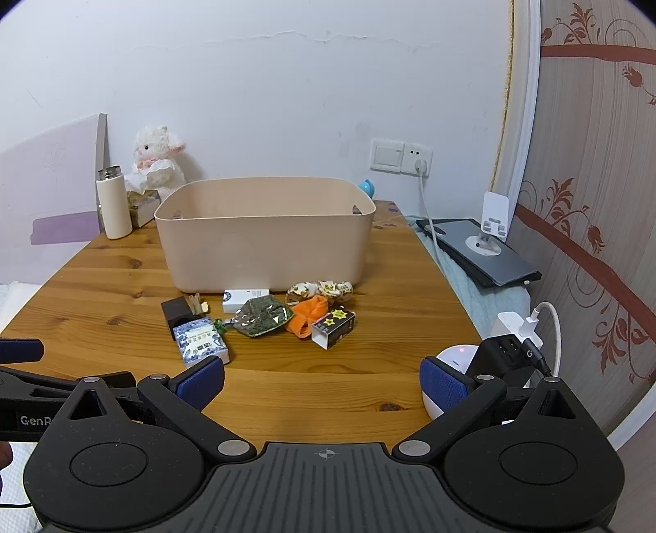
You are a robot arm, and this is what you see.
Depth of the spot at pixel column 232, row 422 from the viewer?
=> roughly 247 millimetres
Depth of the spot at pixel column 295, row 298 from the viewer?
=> roughly 379 millimetres
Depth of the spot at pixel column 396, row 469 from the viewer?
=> roughly 51 millimetres
